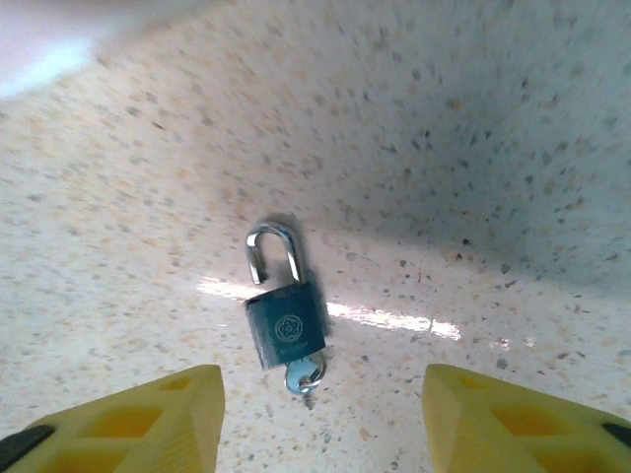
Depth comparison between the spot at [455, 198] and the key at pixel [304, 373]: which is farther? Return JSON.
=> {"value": "key at pixel [304, 373]"}
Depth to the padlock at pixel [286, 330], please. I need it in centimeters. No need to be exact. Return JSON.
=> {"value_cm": 14}
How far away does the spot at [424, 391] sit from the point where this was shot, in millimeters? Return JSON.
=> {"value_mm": 93}
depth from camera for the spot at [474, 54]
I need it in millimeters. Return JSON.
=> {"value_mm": 107}
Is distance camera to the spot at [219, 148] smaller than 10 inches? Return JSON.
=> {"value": true}
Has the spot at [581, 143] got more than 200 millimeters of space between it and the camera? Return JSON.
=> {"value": false}
